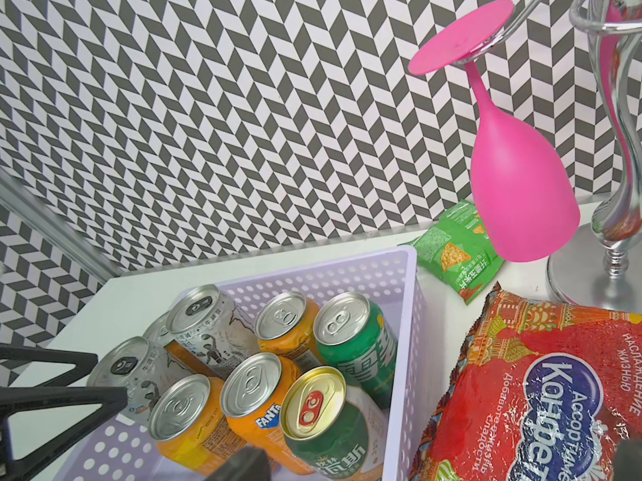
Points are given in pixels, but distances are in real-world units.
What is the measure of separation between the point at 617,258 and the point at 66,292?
38.31 inches

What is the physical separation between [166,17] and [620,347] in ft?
1.931

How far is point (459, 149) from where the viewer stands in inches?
17.97

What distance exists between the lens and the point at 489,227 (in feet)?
0.916

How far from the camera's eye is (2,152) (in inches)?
29.71

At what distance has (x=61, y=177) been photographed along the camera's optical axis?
0.752m

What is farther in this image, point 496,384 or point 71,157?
point 71,157

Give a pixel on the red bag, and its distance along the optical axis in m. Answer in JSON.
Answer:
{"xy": [601, 388], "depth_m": 0.231}

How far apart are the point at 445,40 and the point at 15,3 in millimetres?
566

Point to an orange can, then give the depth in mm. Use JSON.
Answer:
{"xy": [262, 408], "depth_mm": 302}

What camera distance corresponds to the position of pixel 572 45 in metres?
0.338

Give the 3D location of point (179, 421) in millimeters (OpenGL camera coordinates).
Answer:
(-110, -139, -332)

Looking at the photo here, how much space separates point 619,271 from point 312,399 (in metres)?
0.323

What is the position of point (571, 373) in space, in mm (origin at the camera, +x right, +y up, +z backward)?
(203, -103, -250)

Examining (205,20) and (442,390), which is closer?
(442,390)

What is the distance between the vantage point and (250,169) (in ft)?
1.983

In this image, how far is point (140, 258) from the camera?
850 mm

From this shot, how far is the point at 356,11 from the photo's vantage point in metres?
0.408

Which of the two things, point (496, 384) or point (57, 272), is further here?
point (57, 272)
